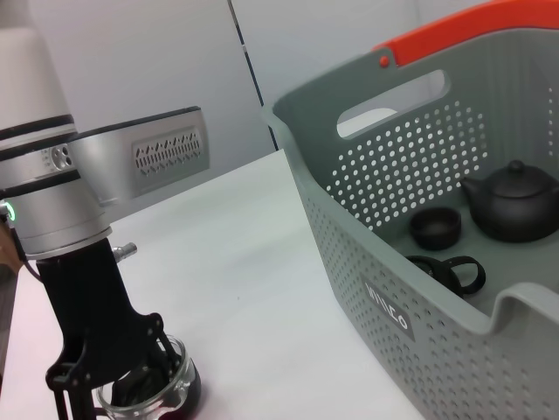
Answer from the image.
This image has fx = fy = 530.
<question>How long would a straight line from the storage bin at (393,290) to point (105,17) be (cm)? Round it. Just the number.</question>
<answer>70</answer>
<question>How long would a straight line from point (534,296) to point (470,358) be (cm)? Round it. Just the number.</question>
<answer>8</answer>
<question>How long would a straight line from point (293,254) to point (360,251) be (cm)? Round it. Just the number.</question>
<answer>25</answer>
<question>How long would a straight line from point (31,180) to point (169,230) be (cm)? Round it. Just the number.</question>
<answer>38</answer>
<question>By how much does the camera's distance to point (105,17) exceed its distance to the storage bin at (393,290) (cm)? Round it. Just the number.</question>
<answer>51</answer>
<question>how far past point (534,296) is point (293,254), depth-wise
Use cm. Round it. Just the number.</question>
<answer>39</answer>
